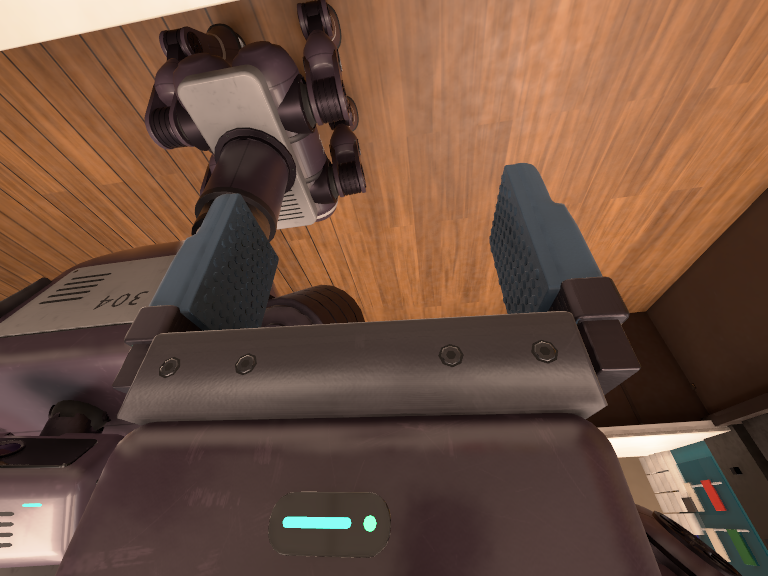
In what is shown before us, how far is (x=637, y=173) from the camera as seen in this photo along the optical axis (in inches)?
61.74

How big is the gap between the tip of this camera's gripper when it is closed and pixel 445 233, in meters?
1.79

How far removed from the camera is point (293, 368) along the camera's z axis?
0.07m

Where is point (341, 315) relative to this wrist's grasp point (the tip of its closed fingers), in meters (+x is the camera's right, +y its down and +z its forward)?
(-0.041, 0.057, 0.210)

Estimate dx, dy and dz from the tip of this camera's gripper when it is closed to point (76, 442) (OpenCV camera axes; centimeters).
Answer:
(-26.1, 16.1, 14.5)

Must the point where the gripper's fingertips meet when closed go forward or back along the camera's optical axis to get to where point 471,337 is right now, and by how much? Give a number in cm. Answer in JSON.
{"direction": "back", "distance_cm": 6.3}

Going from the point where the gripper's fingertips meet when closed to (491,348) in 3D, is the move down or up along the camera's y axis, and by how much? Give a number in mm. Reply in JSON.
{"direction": "down", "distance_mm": 40}

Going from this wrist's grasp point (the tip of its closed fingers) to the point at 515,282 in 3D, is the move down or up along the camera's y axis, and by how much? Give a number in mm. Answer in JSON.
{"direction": "down", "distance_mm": 26}

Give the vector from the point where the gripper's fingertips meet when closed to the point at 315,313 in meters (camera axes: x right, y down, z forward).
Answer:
(-0.062, 0.053, 0.178)

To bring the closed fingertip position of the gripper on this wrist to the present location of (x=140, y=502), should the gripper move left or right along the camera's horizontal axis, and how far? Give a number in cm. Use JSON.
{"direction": "left", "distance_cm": 3.8}

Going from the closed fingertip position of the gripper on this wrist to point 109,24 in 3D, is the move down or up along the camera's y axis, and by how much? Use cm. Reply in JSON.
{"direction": "up", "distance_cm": 22.6}

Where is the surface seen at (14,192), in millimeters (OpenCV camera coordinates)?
(-1795, -464, 1541)

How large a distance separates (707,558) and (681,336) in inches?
112.53

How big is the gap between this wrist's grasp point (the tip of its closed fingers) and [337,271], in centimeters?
200.0

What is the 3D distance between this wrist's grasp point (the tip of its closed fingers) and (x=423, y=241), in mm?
1809

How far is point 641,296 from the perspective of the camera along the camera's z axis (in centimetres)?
246.8

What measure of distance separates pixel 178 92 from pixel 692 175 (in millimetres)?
2186

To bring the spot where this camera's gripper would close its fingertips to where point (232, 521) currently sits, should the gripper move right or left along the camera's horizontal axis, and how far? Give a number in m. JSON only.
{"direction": "left", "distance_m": 0.020}

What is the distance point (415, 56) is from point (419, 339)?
1.37 m

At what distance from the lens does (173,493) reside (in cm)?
5.4
